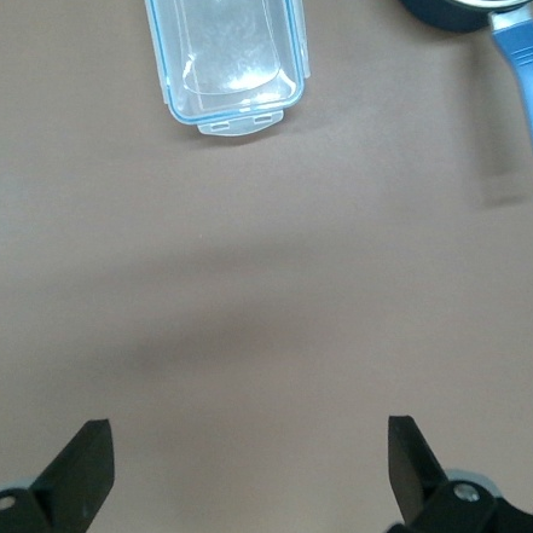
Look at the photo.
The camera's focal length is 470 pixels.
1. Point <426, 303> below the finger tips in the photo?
no
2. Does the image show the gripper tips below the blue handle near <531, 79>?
yes
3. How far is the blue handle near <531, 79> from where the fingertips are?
0.399 m
